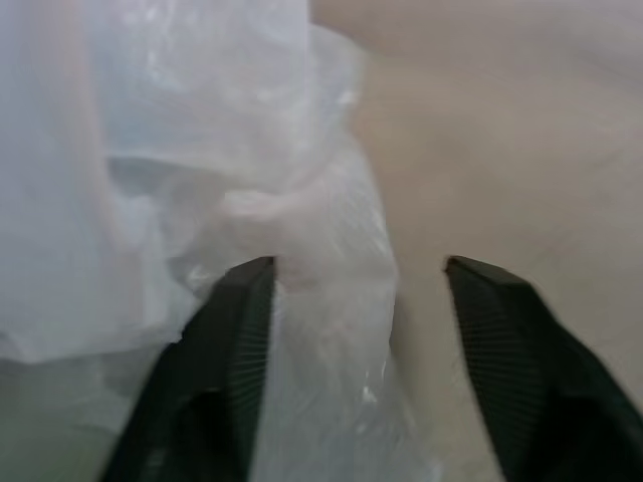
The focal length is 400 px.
Question: Estimate depth: the point at (398,411). (Unit: centimeters) Digits only.
Answer: 9.4

Question: camera to the point at (490,434) distance pls
(Unit: centimeters) Digits only.
Answer: 7.8

Question: the camera and the point at (351,395) more than 5 cm apart?
Answer: Yep.

